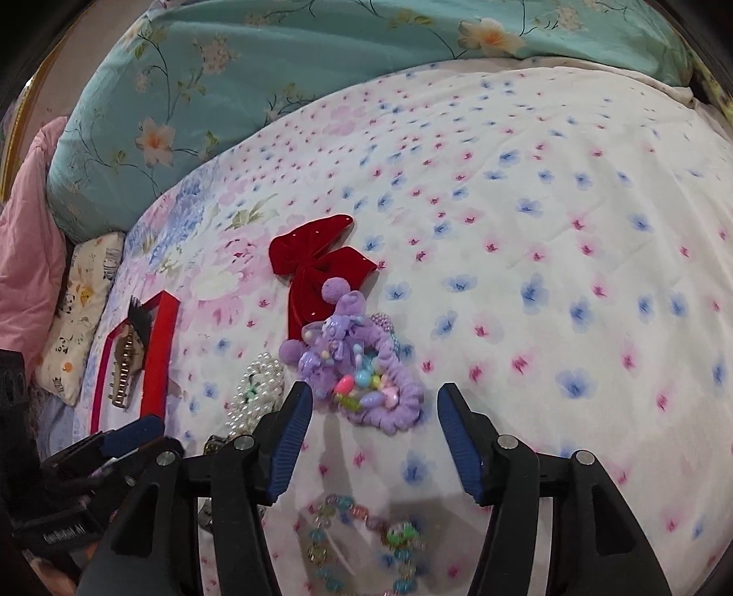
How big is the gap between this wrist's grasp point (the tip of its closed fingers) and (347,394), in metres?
0.01

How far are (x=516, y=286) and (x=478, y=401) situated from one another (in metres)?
0.06

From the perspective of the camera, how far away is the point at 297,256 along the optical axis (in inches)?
8.73

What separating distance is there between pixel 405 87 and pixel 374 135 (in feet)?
0.36

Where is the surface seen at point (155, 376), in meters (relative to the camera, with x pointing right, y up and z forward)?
(-0.218, -0.064, 0.217)

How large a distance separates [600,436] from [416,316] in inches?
4.44

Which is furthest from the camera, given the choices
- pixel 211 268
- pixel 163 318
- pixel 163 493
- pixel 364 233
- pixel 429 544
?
pixel 211 268

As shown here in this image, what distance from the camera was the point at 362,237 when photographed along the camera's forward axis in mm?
213

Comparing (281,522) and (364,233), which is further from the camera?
(364,233)

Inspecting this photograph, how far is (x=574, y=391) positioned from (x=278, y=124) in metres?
0.46

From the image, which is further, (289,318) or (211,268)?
(211,268)

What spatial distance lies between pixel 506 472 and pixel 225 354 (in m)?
0.22

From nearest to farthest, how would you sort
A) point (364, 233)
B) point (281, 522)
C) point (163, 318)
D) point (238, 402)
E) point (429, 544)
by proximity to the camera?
point (429, 544) → point (281, 522) → point (238, 402) → point (364, 233) → point (163, 318)

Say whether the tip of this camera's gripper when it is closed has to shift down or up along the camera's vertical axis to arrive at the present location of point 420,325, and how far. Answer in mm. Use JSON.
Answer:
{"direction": "up", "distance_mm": 30}

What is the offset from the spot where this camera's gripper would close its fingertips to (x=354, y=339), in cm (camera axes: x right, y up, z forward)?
(-1.0, 2.4, 0.8)

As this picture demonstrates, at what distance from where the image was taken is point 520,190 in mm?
159

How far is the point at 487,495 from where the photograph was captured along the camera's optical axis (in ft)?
0.20

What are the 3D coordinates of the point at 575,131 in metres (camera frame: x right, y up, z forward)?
(0.180, 0.161, 0.160)

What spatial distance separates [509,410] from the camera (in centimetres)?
10.6

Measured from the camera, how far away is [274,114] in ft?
1.11

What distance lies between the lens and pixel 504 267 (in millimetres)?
141

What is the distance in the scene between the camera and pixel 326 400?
14.9 centimetres

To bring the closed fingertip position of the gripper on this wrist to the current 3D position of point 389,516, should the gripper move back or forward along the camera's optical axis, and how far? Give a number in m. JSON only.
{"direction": "back", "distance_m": 0.025}

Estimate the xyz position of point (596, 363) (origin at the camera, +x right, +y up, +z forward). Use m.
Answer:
(0.100, -0.022, 0.095)

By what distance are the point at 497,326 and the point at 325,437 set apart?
106mm

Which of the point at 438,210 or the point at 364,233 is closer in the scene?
the point at 438,210

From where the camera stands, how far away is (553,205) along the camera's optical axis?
14.2cm
